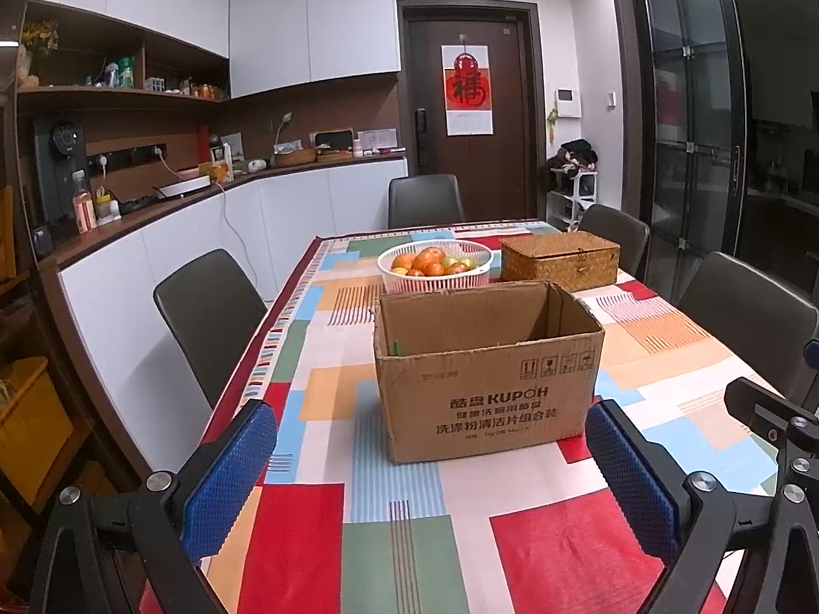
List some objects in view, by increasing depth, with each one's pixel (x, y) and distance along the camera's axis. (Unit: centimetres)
- brown cardboard box: [498, 367]; 34.4 cm
- woven wicker box: [575, 260]; 75.3 cm
- white plastic fruit basket: [393, 283]; 76.3 cm
- dark gray chair: [212, 309]; 87.4 cm
- dark gray chair: [632, 235]; 92.1 cm
- dark gray chair: [434, 199]; 189.0 cm
- white wall intercom: [567, 104]; 223.1 cm
- red wall calendar: [466, 68]; 225.6 cm
- white storage rack: [565, 211]; 238.3 cm
- brown door: [494, 173]; 259.2 cm

